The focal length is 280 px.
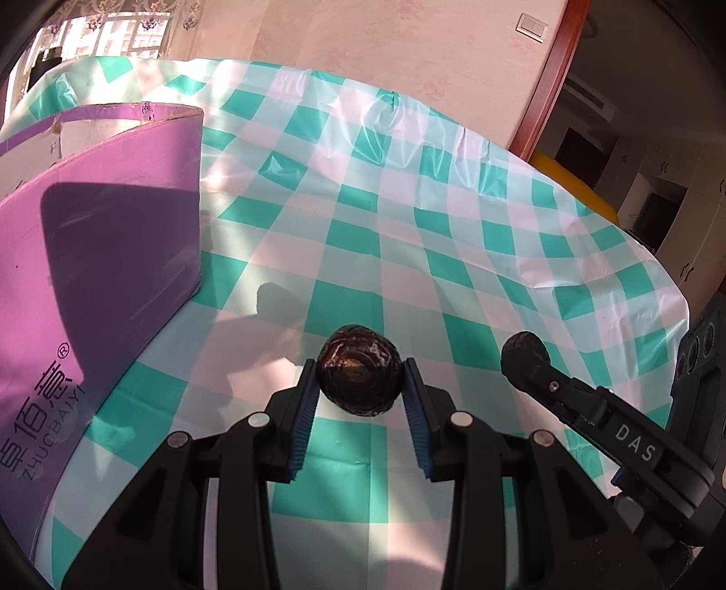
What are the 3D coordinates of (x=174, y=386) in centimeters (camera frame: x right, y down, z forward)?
(-10.0, 4.7, 11.9)

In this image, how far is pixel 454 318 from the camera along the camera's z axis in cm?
24.1

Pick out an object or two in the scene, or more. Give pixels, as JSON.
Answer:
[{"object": "purple box", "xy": [104, 254]}]

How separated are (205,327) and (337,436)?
10.1 cm

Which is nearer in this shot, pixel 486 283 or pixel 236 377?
pixel 236 377

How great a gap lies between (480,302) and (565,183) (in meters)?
1.337

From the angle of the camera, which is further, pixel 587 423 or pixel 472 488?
pixel 587 423

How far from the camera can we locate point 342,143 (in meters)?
0.384

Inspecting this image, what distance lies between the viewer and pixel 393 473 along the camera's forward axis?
125 millimetres

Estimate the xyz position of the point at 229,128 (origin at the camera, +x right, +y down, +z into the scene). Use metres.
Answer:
(-0.186, -0.238, 0.306)

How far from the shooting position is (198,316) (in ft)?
0.513

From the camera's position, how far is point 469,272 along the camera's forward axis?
319mm

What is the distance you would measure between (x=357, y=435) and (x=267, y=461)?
0.084m

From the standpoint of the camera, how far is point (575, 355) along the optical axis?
27.0cm

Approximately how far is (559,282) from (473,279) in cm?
17.2

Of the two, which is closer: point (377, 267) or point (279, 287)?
point (279, 287)

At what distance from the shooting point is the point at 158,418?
0.336ft

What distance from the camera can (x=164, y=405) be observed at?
0.109 meters
